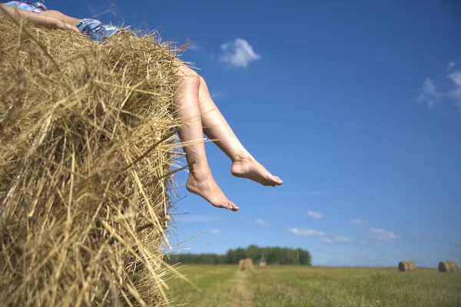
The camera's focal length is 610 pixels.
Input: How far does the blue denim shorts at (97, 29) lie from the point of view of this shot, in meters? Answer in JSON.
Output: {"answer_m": 2.81}
